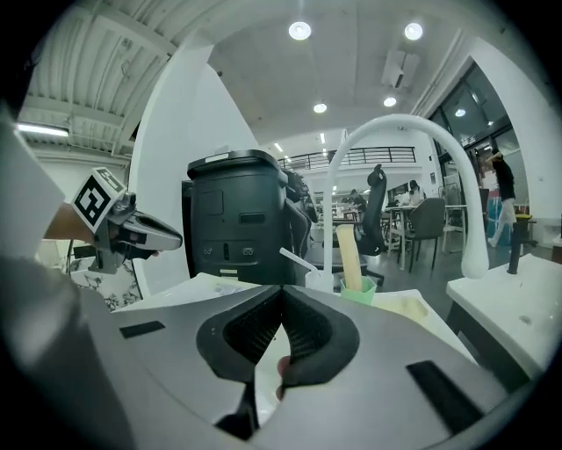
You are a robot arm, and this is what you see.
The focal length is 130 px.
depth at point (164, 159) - 503 mm
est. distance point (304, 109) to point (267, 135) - 2159 mm
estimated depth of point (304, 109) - 4410 mm
